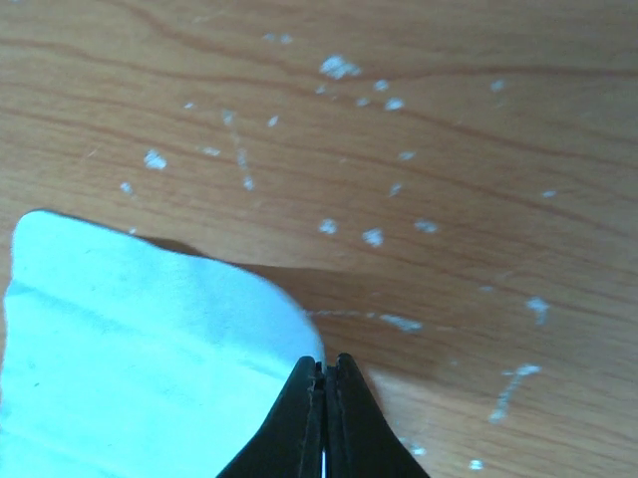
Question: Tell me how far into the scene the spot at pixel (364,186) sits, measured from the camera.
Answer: about 0.101 m

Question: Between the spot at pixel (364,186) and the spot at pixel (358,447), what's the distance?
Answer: about 0.063 m

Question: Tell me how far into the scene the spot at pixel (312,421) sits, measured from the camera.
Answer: about 0.067 m

